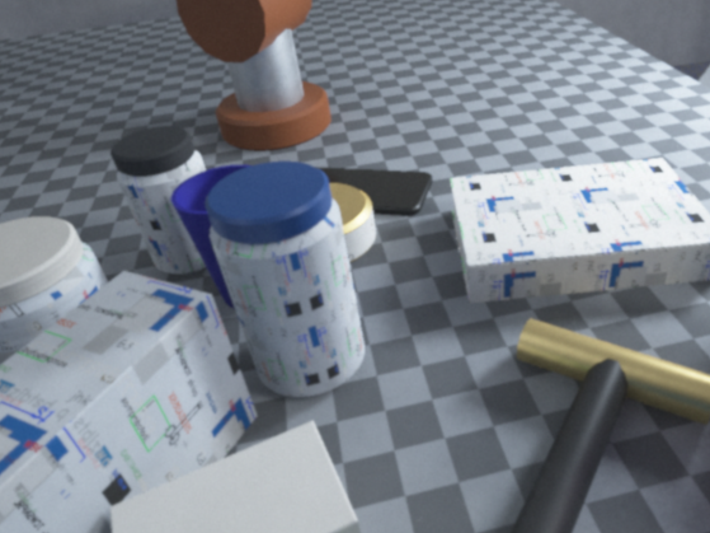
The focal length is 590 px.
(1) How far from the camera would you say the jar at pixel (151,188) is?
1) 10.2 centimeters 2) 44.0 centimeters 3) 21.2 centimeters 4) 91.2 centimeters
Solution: 2
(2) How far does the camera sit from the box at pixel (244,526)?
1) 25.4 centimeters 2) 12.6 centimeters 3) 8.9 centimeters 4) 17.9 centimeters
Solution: 1
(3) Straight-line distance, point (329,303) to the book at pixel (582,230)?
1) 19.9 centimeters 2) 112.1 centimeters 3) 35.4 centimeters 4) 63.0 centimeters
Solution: 1
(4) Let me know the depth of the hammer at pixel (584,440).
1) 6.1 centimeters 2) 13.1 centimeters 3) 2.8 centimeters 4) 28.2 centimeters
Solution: 4
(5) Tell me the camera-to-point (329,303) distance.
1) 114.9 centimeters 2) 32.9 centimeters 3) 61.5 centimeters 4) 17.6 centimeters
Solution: 2
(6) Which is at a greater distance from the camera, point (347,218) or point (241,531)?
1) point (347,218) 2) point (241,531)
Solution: 1
